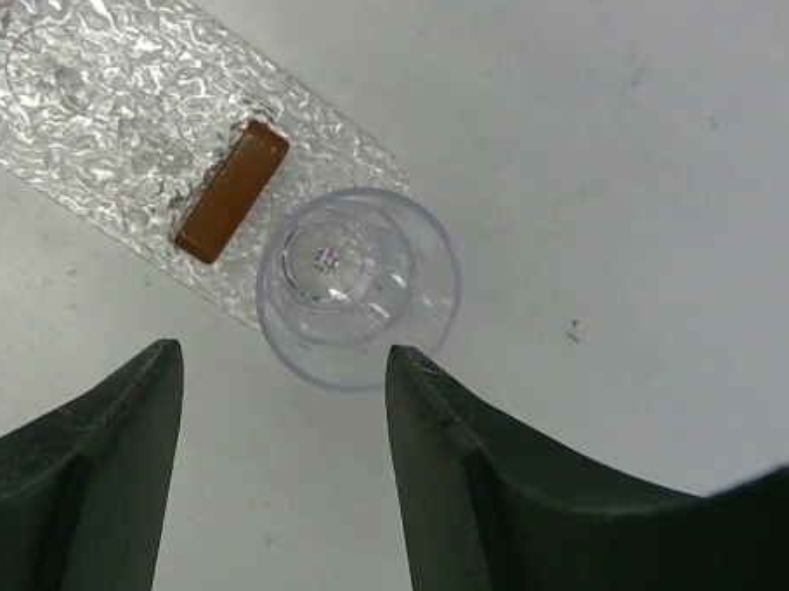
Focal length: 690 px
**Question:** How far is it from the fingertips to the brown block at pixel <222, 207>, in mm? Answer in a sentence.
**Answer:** From the end effector fingertips to the brown block at pixel <222, 207> it is 130 mm.

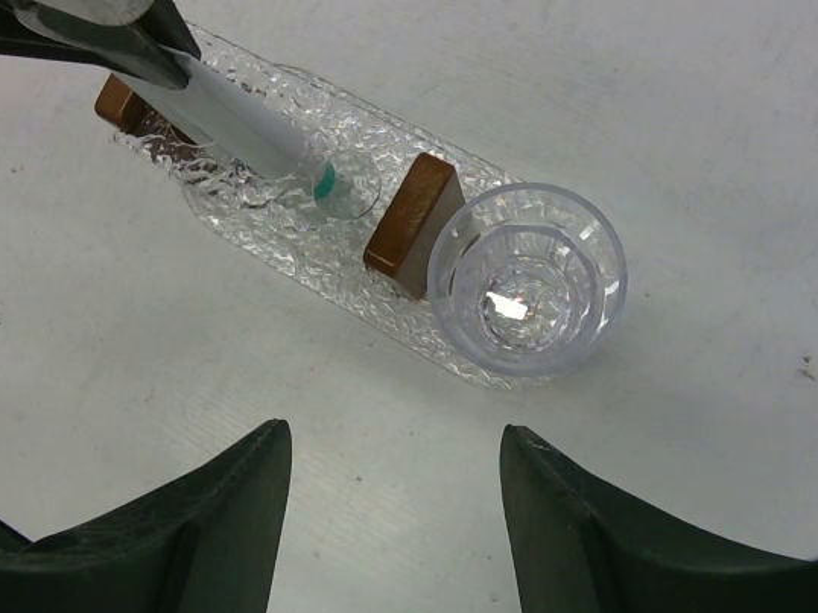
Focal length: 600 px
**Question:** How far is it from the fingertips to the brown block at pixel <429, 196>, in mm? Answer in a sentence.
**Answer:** From the end effector fingertips to the brown block at pixel <429, 196> it is 158 mm.

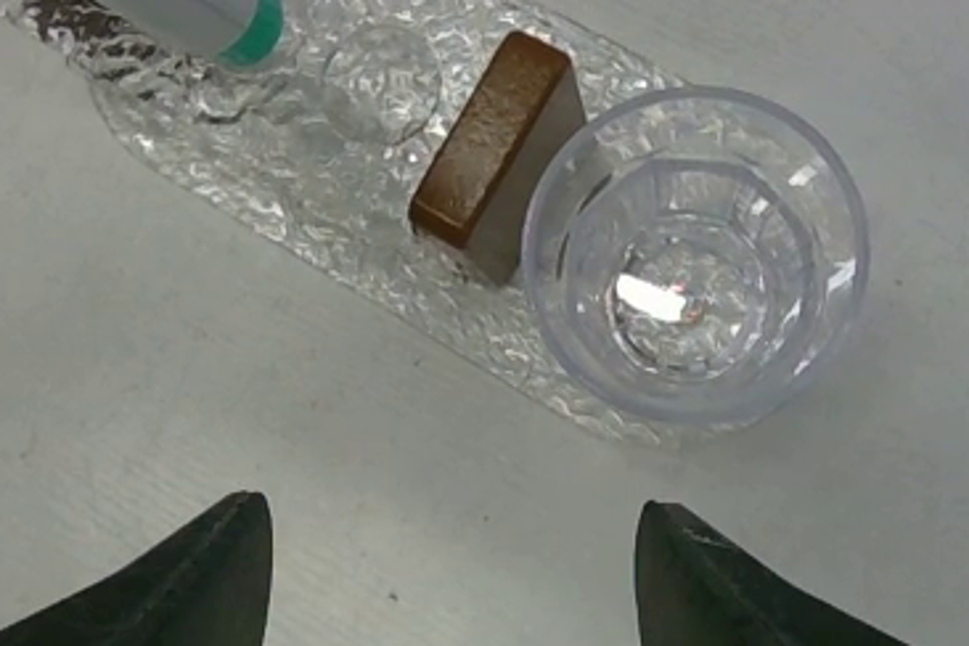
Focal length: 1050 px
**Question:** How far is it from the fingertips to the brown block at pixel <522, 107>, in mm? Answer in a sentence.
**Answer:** From the end effector fingertips to the brown block at pixel <522, 107> it is 157 mm.

